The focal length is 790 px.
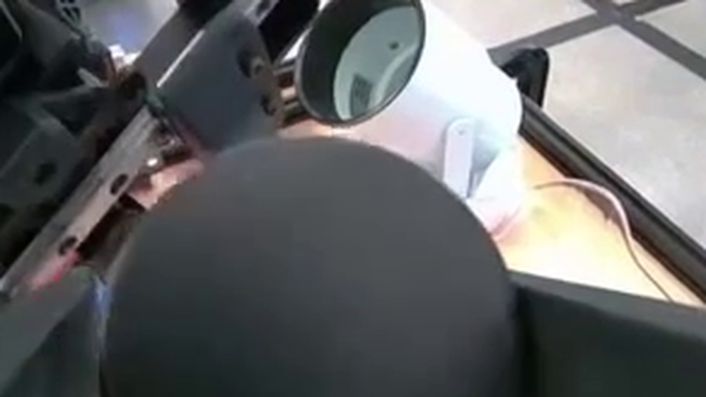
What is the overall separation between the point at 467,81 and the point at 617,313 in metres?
0.487

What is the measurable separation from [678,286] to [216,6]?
497 mm

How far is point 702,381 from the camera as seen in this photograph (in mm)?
71

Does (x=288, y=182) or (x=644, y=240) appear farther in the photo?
(x=644, y=240)

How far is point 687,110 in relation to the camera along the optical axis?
2.121 metres

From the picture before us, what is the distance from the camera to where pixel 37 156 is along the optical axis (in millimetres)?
173

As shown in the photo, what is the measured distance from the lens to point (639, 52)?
90.71 inches

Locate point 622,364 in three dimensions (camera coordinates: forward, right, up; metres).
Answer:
(0.078, 0.024, -0.015)

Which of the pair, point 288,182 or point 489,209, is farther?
point 489,209

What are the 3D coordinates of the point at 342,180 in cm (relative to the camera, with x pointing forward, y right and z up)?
(9.4, -0.2, 0.2)

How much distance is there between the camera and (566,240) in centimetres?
63.3

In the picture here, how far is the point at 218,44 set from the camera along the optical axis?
0.186 meters

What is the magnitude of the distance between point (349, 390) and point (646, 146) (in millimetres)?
2061

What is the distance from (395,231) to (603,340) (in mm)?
25

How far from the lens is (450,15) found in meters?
2.462

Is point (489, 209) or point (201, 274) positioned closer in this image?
point (201, 274)

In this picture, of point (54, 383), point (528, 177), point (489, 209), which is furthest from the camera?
point (528, 177)

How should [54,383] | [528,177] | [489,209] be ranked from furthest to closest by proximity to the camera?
1. [528,177]
2. [489,209]
3. [54,383]

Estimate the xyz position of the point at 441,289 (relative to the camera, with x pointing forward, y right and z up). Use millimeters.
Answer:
(93, 9, -10)

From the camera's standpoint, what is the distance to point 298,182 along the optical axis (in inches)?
3.68

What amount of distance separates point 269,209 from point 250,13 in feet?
0.381

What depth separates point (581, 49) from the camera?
232.1 centimetres

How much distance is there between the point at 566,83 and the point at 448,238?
2210 mm
